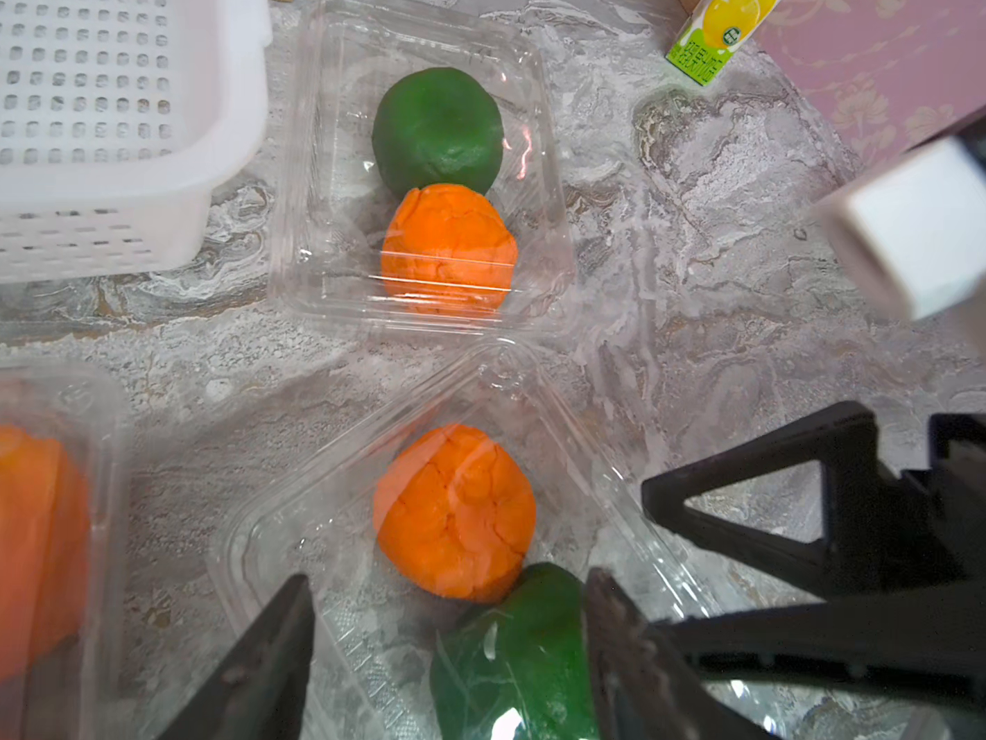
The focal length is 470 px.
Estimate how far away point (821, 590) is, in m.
0.162
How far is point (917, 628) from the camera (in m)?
0.085
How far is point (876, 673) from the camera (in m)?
0.084
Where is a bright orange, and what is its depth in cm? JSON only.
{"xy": [453, 501], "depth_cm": 18.0}
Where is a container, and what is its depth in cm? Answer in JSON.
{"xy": [369, 38], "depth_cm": 32.7}
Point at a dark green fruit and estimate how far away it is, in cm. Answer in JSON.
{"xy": [439, 119], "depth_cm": 23.7}
